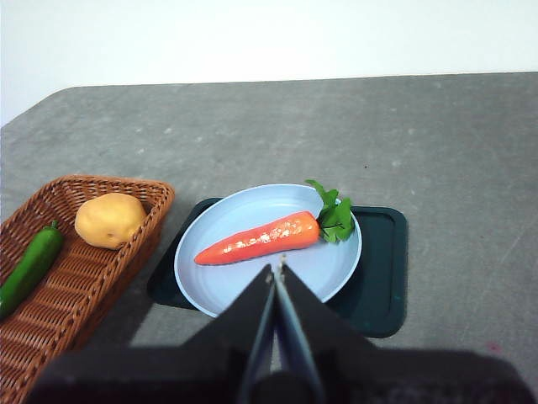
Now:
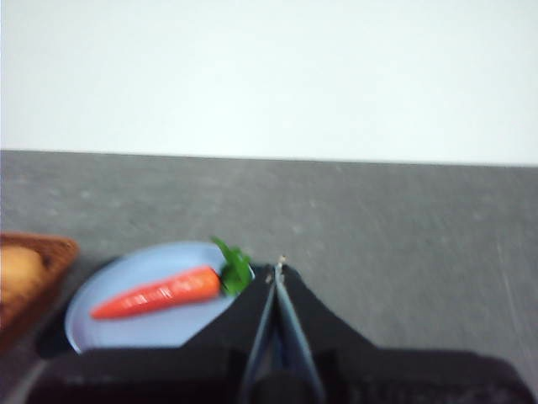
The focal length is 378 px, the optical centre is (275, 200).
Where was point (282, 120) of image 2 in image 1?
[371, 30]
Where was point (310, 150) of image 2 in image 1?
[404, 64]
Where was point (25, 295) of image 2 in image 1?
[131, 241]
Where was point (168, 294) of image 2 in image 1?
[267, 239]
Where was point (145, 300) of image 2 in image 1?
[245, 245]
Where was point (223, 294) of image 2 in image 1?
[323, 240]
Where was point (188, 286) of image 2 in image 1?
[287, 232]
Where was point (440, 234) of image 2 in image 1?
out of view
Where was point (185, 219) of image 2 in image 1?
[270, 154]
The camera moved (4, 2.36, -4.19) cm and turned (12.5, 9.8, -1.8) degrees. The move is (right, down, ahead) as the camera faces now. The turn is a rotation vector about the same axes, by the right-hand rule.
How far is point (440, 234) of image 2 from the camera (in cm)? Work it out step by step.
Match in image 1: out of view, so can't triangulate
Depth ≈ 55.9 cm
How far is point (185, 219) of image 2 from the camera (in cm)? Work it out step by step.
Match in image 1: (270, 154)
Lens distortion: small
With the camera's turn undone = (270, 154) rotated by (-12.5, -9.8, 1.8) degrees = (205, 236)
Shift in x = 205 − 185 = 20 px
Pixels from centre = 205 − 275 = -70 px
Depth = (focal length × move right − pixels from centre × move ahead) / shift = (378 × 4 − (-70) × (-4.19)) / 20 = (1512 − 293.3) / 20 = 1218.7 / 20 = 60.9 cm
